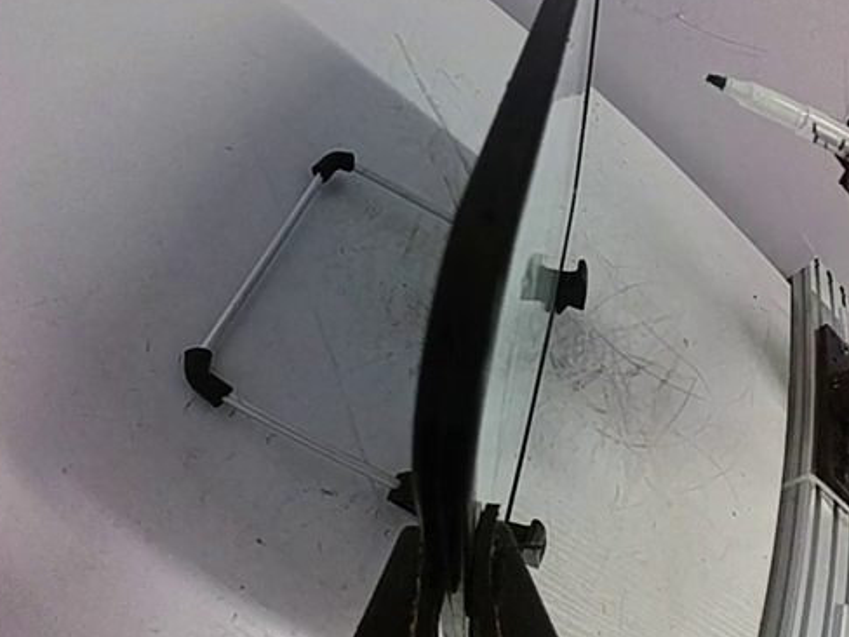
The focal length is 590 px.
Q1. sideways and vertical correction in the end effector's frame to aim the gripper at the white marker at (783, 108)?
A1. It's 3.9 in right and 2.2 in up.

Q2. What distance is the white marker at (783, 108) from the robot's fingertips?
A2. Estimated at 6.0 in.

